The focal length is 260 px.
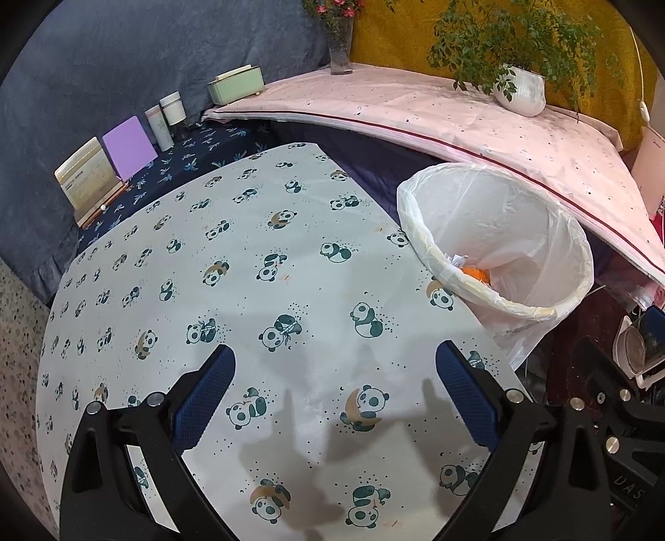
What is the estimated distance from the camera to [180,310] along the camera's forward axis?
0.235 metres

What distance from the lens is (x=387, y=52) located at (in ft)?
2.662

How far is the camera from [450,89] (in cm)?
57.9

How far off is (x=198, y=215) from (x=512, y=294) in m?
0.533

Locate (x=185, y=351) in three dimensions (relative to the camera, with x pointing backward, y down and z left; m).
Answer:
(-0.205, 0.078, 0.141)

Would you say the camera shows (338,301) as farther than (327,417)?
Yes

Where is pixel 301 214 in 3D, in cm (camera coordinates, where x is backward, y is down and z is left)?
(-30.5, -6.8, 3.9)

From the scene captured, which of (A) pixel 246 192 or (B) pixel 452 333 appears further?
(A) pixel 246 192

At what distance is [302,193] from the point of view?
0.333 meters

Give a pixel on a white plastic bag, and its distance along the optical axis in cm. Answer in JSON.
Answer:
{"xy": [498, 232], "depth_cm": 36.3}

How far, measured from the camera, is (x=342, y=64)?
838 mm

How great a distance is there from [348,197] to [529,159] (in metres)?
0.308

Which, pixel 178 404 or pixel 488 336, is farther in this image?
pixel 488 336

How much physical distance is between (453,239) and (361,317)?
0.283m

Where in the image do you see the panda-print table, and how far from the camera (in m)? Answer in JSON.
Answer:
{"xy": [249, 291], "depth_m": 0.239}

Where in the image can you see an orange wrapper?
(476, 274)

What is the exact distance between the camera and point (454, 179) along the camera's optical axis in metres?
0.327

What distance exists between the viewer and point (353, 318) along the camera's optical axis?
20.7 centimetres

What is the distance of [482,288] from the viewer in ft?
0.624

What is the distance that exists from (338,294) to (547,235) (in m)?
0.318
